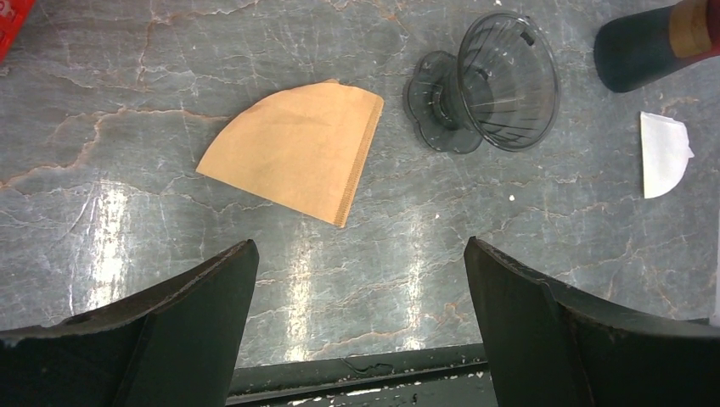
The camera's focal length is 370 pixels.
Prompt: In this image, is the brown paper coffee filter narrower than 0.07 m? Write 1 for yes and 0 for no.
Response: 0

Prompt: Distance, the brown paper coffee filter located at (286, 153) to the white paper located at (663, 131)?
Response: That's roughly 0.530 m.

Prompt: the depth at the brown paper coffee filter?
Response: Close to 0.277 m.

